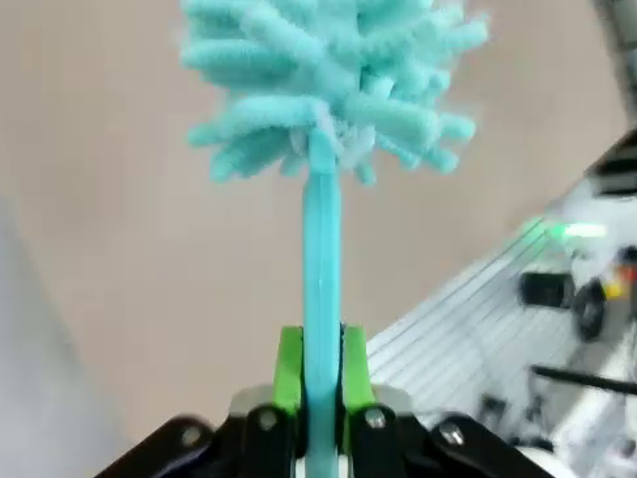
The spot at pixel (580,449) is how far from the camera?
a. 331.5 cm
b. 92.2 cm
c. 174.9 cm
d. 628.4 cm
b. 92.2 cm
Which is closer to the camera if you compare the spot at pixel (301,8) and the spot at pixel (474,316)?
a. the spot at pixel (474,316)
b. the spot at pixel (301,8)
b. the spot at pixel (301,8)
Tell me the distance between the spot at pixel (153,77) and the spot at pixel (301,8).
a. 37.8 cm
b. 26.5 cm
a. 37.8 cm
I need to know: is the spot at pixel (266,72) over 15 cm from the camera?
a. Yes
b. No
b. No
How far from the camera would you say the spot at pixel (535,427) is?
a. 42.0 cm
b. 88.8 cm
b. 88.8 cm
